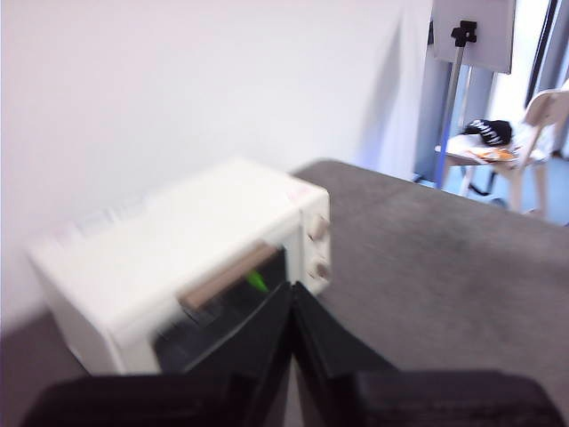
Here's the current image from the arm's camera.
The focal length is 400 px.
1. When you look at this picture and think about how far things are from the camera, which would you say is nearer, the green stem @ (x=256, y=281) or the oven @ (x=188, y=258)? Reply in plain English.
The oven.
2. depth from camera for the point at (x=283, y=162)
Measure in mm. Reply in plain English.
1122mm from the camera.
3. how far away is the oven @ (x=188, y=258) from the green stem @ (x=256, y=281)
Measure in mm. Reply in plain English.
That's roughly 126mm.
